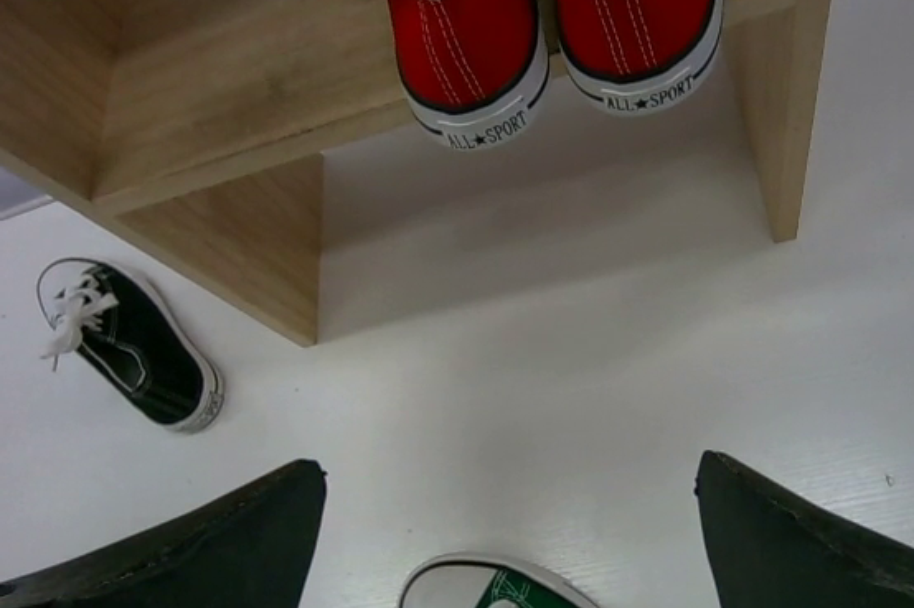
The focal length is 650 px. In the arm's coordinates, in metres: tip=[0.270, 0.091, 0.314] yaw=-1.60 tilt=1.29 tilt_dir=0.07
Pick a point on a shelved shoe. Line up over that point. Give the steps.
Shelved shoe: at (471, 45)
Going straight down, the gripper lands at: (673, 592)
Error right in the picture ≈ -0.023 m
Error up in the picture ≈ 0.167 m
Picture right, in the arm's axes = (cos(yaw), sin(yaw)) = (cos(-1.60), sin(-1.60)) = (-0.029, -1.000)
Picture up, in the arm's axes = (-sin(yaw), cos(yaw)) = (1.000, -0.029)
Move = error right × picture right + error up × picture up = -0.023 × (-0.029, -1.000) + 0.167 × (1.000, -0.029) = (0.168, 0.018) m
Target = tip + move = (0.270, 0.091) + (0.168, 0.018) = (0.438, 0.109) m
Distance to move = √(0.168² + 0.018²) = 0.169 m
Lined up before moving (within 0.02 m)? 0.169 ≥ 0.02, so no
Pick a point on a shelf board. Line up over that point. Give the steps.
Shelf board: at (236, 83)
Going straight down, the gripper lands at: (673, 592)
Error right in the picture ≈ -0.179 m
Error up in the picture ≈ 0.248 m
Picture right, in the arm's axes = (cos(yaw), sin(yaw)) = (cos(-1.60), sin(-1.60)) = (-0.029, -1.000)
Picture up, in the arm's axes = (-sin(yaw), cos(yaw)) = (1.000, -0.029)
Move = error right × picture right + error up × picture up = -0.179 × (-0.029, -1.000) + 0.248 × (1.000, -0.029) = (0.253, 0.172) m
Target = tip + move = (0.270, 0.091) + (0.253, 0.172) = (0.523, 0.263) m
Distance to move = √(0.253² + 0.172²) = 0.306 m
Lined up before moving (within 0.02 m)? 0.306 ≥ 0.02, so no
